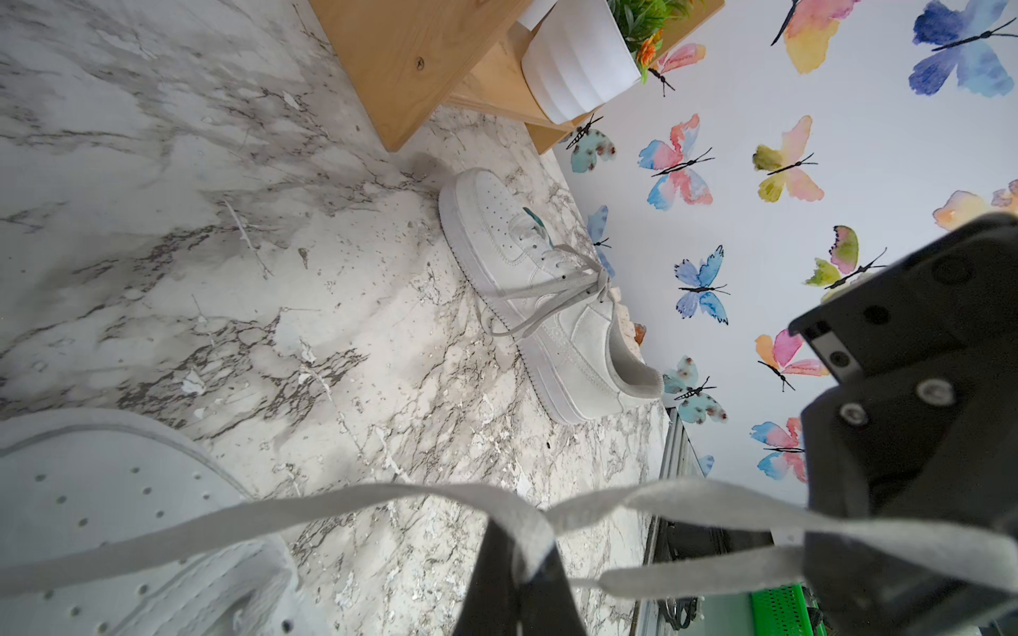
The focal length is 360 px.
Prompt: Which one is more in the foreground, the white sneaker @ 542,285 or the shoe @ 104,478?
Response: The shoe sits closer.

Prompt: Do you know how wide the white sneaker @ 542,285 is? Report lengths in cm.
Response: Looks like 11.2 cm.

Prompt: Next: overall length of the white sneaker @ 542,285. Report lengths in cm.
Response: It comes to about 26.4 cm.

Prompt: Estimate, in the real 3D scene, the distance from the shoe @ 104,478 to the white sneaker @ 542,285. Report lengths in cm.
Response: The distance is about 28.6 cm.

